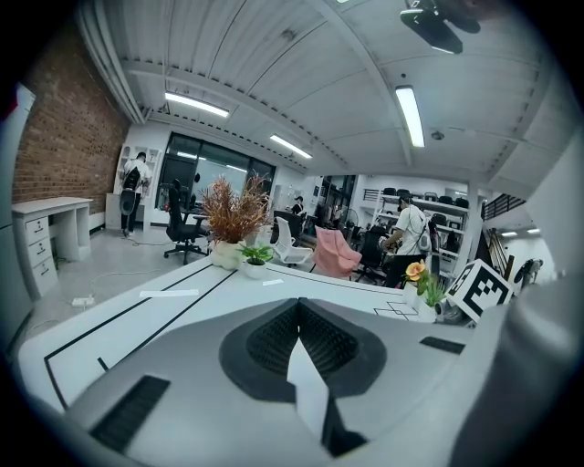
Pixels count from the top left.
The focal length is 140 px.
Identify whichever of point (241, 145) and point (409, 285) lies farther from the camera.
point (241, 145)
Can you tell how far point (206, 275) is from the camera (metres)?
about 0.31m
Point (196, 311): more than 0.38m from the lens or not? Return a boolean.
false
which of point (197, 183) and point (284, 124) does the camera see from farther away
point (197, 183)
